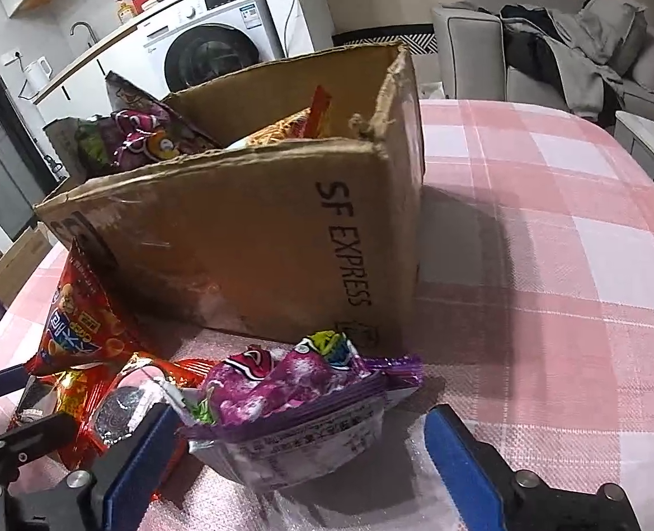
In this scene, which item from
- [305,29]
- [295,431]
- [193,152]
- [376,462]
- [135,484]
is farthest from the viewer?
[305,29]

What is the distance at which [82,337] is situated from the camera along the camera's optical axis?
177 mm

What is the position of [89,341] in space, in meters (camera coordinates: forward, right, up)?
(0.180, -0.153, -0.044)

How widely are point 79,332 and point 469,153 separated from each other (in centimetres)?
38.5

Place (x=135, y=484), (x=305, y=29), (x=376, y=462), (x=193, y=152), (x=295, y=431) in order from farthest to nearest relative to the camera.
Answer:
(x=305, y=29), (x=193, y=152), (x=376, y=462), (x=295, y=431), (x=135, y=484)

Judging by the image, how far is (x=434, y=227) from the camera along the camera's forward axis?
0.26 m

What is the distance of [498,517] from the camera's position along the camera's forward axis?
0.175ft

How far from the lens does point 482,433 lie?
0.14m

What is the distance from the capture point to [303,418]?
0.331ft

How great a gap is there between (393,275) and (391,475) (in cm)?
9.2

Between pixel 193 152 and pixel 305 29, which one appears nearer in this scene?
pixel 193 152

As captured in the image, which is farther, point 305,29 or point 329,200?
point 305,29

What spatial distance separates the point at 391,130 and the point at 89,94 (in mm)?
2876

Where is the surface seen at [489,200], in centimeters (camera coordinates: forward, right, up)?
(27.2, 14.0, 6.0)

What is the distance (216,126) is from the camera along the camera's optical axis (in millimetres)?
314

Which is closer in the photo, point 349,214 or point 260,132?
point 349,214

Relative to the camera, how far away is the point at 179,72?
1.68 metres

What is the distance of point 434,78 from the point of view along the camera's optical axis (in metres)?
2.05

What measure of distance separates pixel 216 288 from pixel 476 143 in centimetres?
32.9

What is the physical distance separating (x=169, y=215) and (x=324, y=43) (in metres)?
2.08

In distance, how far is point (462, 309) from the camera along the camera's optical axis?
0.20m

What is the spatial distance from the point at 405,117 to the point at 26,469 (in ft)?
1.16

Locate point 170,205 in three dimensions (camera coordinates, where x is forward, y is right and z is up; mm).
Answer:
(135, -66, 27)
